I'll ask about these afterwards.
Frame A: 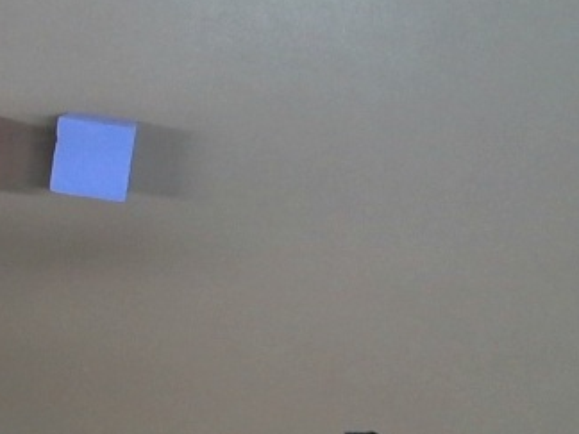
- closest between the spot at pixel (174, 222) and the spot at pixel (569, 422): the spot at pixel (174, 222)
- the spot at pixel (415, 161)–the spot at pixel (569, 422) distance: 30 cm
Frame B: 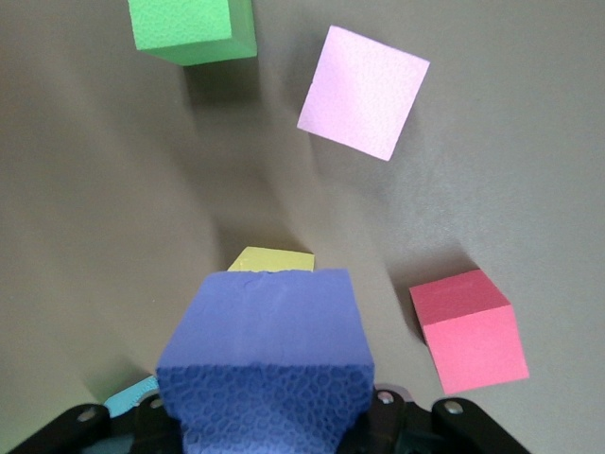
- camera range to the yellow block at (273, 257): 29 cm
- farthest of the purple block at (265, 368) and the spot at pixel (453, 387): the spot at pixel (453, 387)
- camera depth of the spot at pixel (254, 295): 14 cm
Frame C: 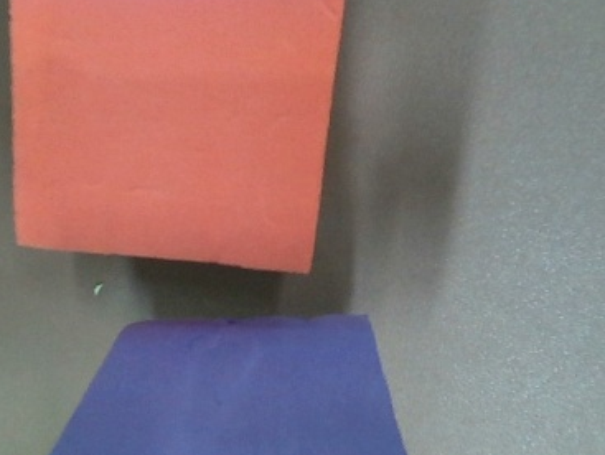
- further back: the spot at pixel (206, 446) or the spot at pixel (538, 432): the spot at pixel (538, 432)
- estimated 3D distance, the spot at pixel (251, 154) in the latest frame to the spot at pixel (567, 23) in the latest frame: 10 cm
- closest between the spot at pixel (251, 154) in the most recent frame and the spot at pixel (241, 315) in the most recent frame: the spot at pixel (251, 154) in the most recent frame
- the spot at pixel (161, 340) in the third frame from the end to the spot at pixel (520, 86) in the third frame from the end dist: 38 cm
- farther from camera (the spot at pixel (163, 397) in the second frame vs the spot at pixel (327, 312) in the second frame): the spot at pixel (327, 312) in the second frame
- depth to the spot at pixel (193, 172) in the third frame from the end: 59 cm
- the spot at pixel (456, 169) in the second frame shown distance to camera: 28 cm
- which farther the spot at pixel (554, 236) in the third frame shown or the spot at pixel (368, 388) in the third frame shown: the spot at pixel (554, 236) in the third frame shown
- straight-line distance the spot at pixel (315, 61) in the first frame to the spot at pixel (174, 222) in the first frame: 18 cm
